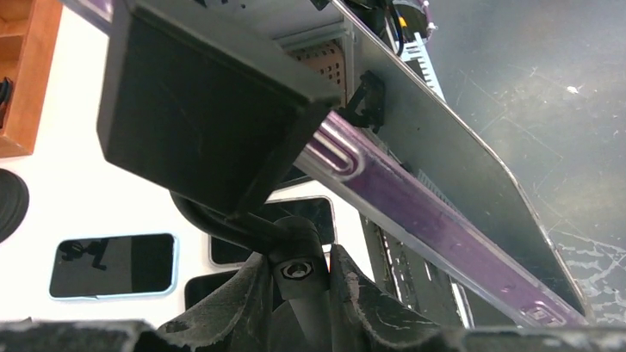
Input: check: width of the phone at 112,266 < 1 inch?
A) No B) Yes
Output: A)
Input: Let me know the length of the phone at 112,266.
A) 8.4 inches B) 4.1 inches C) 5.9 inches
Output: C)
